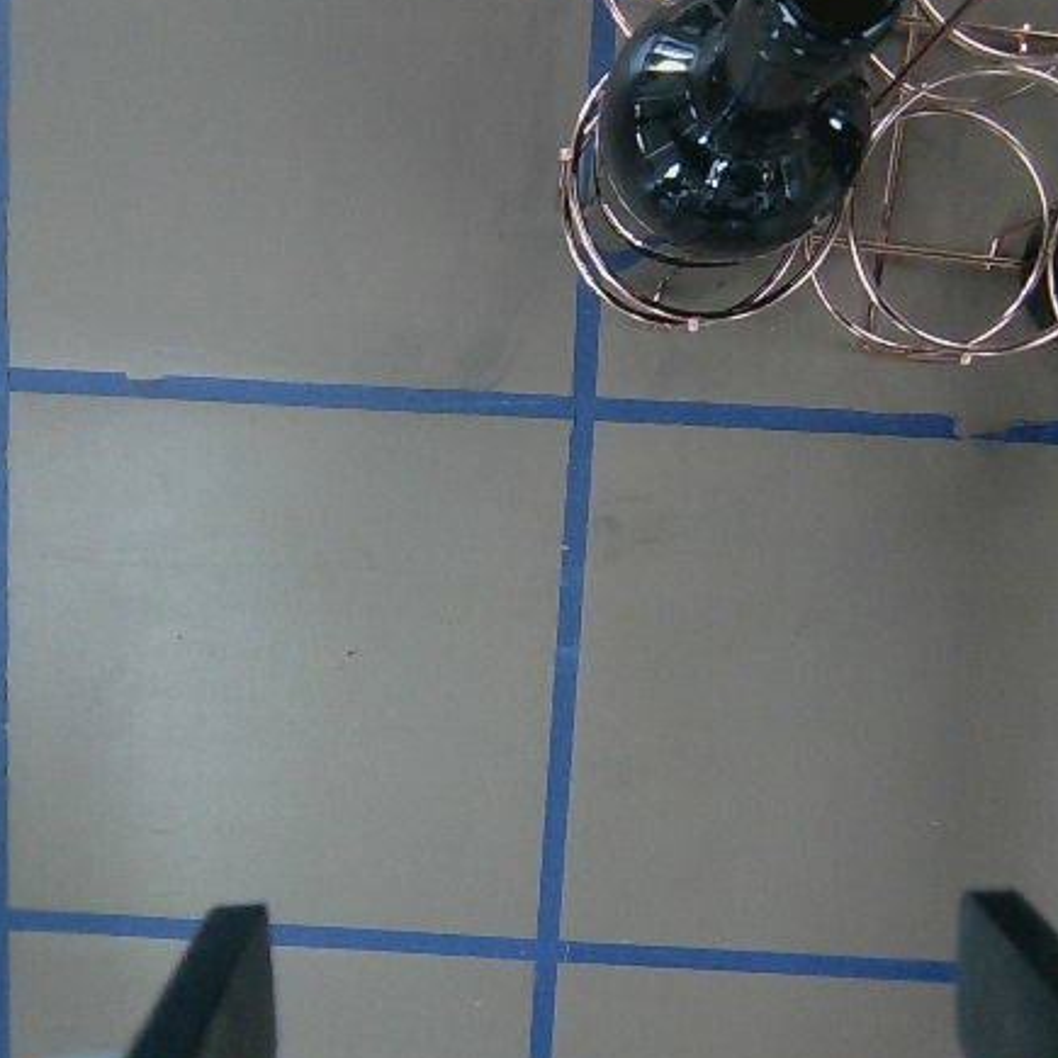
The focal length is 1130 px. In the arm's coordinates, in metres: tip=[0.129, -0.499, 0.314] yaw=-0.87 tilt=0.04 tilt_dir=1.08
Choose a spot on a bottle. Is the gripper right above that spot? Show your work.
Bottle: pixel (738, 96)
Spot straight below the gripper: (567, 592)
Error right in the image ≈ 0.038 m
Error up in the image ≈ 0.142 m
Image right, in the arm's axes = (cos(yaw), sin(yaw)) = (cos(-0.87), sin(-0.87)) = (0.645, -0.764)
Image up, in the arm's axes = (-sin(yaw), cos(yaw)) = (0.764, 0.645)
Move = error right × image right + error up × image up = 0.038 × (0.645, -0.764) + 0.142 × (0.764, 0.645) = (0.133, 0.063) m
Goal = tip + move = (0.129, -0.499) + (0.133, 0.063) = (0.262, -0.436) m
Length of the move = √(0.133² + 0.063²) = 0.147 m
Lined up (within 0.02 m)? 0.147 ≥ 0.02, so no
